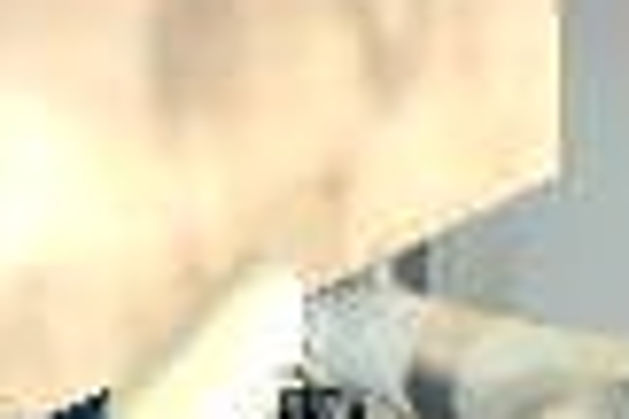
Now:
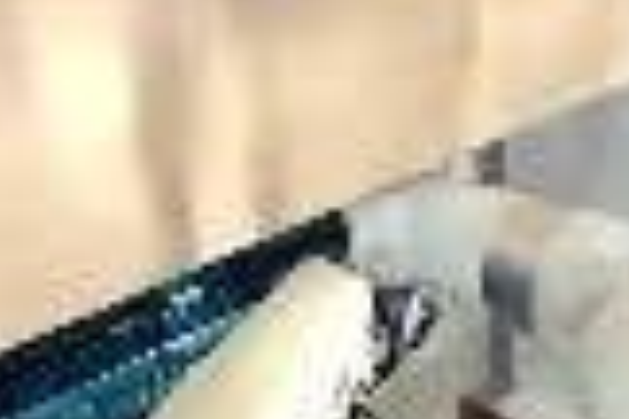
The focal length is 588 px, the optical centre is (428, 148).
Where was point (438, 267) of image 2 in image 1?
[365, 369]
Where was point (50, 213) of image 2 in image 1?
out of view
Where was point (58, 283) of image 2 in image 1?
[1, 398]
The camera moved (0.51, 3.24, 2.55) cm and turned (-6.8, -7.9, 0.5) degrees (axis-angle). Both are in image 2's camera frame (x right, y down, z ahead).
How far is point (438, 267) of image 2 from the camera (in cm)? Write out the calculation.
Match in image 1: (365, 369)
Lens distortion: too large to triangulate
Depth ≈ 43.6 cm
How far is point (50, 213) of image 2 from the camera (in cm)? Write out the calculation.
Match in image 1: out of view, so can't triangulate
Depth ≈ 26.8 cm
